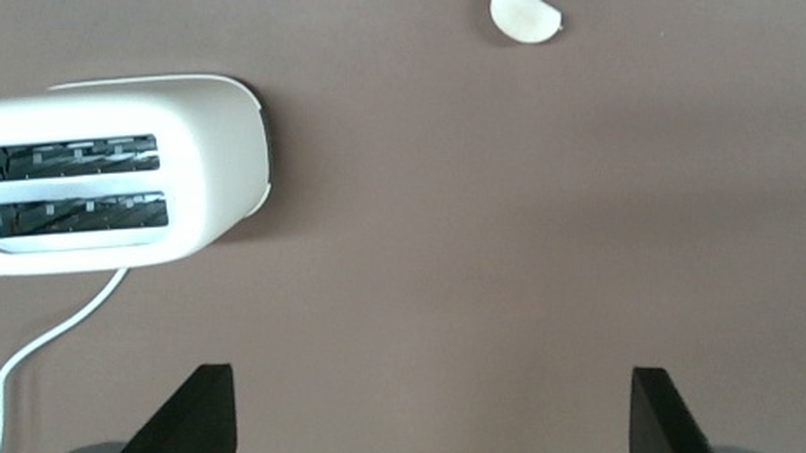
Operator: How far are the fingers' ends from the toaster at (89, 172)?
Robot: That's about 41.6 centimetres.
